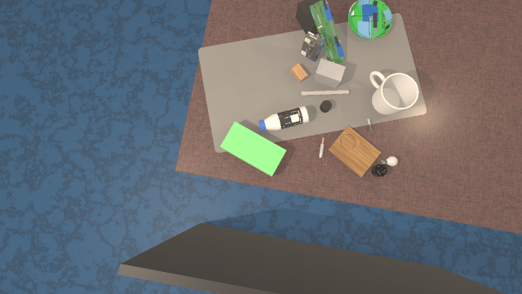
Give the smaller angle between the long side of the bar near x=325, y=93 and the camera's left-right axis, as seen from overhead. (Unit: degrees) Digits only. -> 2
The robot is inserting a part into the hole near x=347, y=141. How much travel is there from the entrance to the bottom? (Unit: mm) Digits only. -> 6
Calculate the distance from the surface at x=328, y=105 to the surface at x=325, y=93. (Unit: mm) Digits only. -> 40
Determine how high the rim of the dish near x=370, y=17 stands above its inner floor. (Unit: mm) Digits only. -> 17
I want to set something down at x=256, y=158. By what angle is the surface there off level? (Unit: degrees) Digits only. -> 0
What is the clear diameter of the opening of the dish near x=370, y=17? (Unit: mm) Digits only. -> 116
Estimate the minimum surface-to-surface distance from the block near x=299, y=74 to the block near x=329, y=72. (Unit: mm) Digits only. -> 15
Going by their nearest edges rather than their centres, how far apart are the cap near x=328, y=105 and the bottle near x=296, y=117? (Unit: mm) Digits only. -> 44
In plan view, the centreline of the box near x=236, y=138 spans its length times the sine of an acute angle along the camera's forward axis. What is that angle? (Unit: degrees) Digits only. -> 30
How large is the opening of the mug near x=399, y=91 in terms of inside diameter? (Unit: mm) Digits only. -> 84
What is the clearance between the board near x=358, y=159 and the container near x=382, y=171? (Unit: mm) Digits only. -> 7
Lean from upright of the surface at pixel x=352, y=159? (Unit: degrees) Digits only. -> 90
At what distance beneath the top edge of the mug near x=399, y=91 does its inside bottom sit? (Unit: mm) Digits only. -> 83
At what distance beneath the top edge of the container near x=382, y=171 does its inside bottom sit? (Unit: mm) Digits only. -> 25
